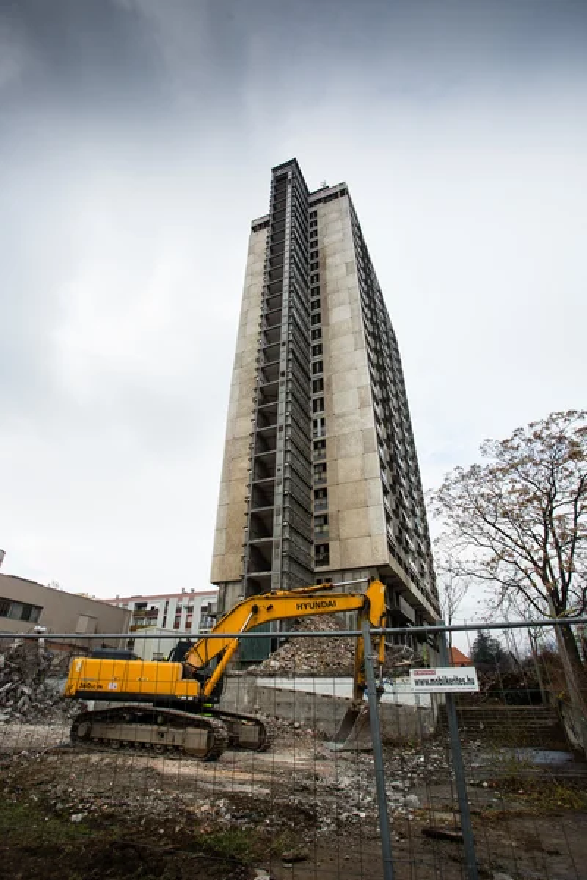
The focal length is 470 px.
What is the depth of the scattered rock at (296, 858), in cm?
513.3
